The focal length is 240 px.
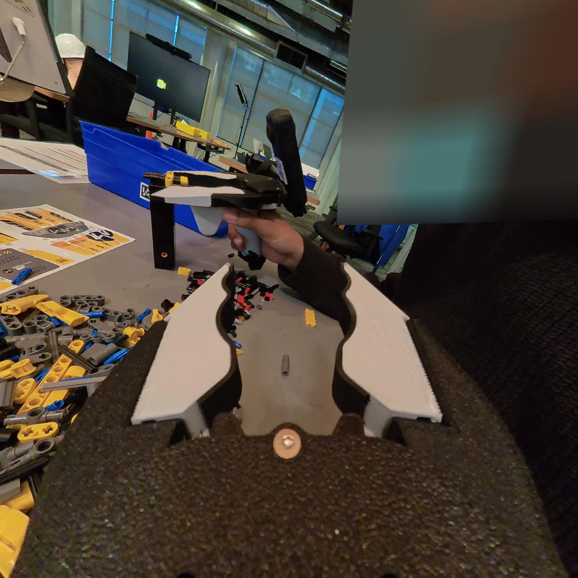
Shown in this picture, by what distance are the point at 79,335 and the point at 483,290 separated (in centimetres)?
32.3

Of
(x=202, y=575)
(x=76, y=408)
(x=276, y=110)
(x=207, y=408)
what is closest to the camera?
(x=202, y=575)

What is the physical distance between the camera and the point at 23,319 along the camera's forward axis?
18.5cm

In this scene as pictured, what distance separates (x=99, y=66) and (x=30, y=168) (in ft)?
5.55

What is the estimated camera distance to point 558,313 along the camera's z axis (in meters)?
0.14

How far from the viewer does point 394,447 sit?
0.168 ft

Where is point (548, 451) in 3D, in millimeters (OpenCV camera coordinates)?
(152, 95, 142)

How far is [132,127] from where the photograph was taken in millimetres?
2313

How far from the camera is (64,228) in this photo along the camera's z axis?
12.39 inches

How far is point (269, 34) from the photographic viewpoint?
469.7 cm

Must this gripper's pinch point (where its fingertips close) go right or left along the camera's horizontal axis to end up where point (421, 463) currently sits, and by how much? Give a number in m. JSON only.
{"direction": "right", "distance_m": 0.027}

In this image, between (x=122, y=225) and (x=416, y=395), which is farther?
(x=122, y=225)

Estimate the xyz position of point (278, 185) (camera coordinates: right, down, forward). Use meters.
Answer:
(-0.014, -0.139, 0.326)

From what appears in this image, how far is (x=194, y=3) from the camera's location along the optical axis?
458.0 cm

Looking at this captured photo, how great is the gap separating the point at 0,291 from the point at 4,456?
156 millimetres

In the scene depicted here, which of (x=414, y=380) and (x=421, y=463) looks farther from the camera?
(x=414, y=380)

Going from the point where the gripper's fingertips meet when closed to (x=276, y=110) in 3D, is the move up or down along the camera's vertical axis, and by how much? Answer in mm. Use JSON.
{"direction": "up", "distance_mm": 193}

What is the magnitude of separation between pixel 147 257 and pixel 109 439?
1.075 ft

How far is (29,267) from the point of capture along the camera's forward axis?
23.0 centimetres

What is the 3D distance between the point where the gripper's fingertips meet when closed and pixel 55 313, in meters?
0.19

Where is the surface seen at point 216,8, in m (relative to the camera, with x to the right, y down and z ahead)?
(-1.369, -5.329, 4.603)

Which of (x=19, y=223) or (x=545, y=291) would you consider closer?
(x=545, y=291)

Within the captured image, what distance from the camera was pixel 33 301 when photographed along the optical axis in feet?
0.64

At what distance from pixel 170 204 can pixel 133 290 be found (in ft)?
0.35

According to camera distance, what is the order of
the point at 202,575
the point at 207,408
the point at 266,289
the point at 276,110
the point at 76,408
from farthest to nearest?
the point at 266,289 > the point at 276,110 > the point at 76,408 > the point at 207,408 > the point at 202,575

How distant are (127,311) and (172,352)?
0.623 feet

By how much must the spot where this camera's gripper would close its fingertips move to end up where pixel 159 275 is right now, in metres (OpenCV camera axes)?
(-0.166, -0.003, 0.158)
